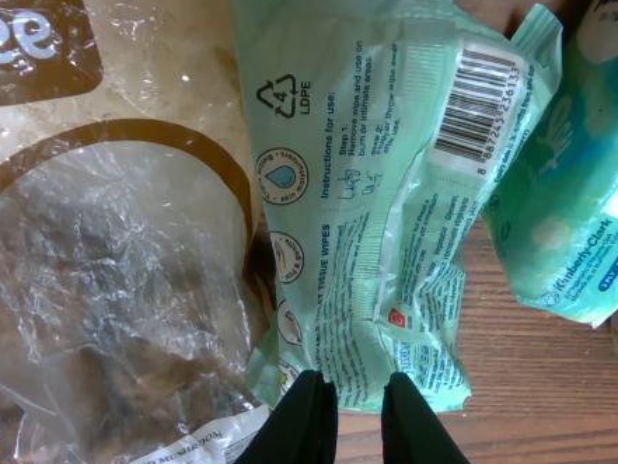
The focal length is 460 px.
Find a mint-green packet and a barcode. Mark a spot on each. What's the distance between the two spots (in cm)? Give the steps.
Mint-green packet: at (397, 98), depth ≈ 9.5 cm
Barcode: at (486, 76), depth ≈ 9.5 cm
Offset in the image plane ≈ 1.9 cm
Depth offset = 9.5 - 9.5 = 0.0 cm
Total distance = √(offset in the image plane² + depth offset²) = √(1.9² + 0.0²) = 1.9 cm
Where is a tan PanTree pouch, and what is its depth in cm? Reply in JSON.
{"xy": [81, 205], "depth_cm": 11.7}
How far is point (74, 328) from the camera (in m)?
0.13
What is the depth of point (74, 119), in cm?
10.9
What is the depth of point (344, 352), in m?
0.11
